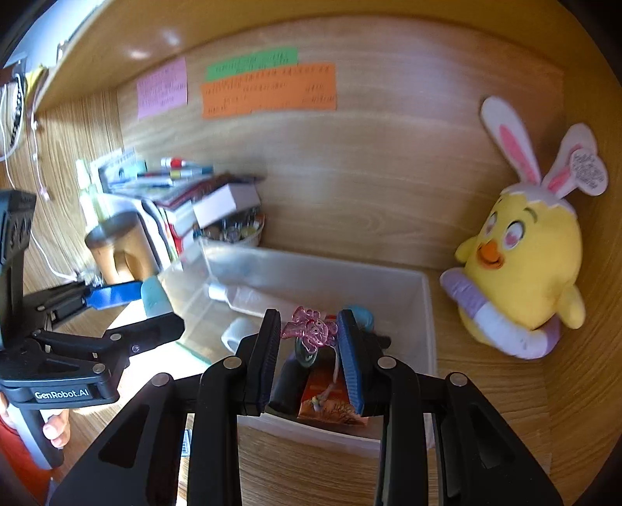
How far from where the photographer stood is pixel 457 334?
23.1cm

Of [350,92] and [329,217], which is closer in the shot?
[350,92]

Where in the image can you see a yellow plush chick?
(521, 265)

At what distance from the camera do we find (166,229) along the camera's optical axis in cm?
30.5

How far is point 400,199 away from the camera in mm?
293

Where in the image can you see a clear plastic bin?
(423,311)

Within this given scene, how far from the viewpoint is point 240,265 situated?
27.1 centimetres

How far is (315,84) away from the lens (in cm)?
24.0

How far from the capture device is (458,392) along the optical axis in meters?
0.06

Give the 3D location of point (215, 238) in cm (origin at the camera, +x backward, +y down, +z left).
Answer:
(-30.6, -2.7, 12.2)

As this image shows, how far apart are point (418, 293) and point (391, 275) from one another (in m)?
0.03

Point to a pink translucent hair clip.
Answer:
[308, 327]

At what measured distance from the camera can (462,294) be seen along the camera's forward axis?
19.0cm

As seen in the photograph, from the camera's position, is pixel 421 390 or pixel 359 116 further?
pixel 359 116

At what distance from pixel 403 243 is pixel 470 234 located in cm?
10.3

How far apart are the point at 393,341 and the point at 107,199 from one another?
0.43 meters

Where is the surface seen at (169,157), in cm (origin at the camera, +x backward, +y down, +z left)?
(-36.3, -18.5, 25.4)

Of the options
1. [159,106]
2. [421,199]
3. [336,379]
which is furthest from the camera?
[159,106]

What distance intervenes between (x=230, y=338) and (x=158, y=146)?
390mm

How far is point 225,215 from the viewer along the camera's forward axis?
31.1 centimetres
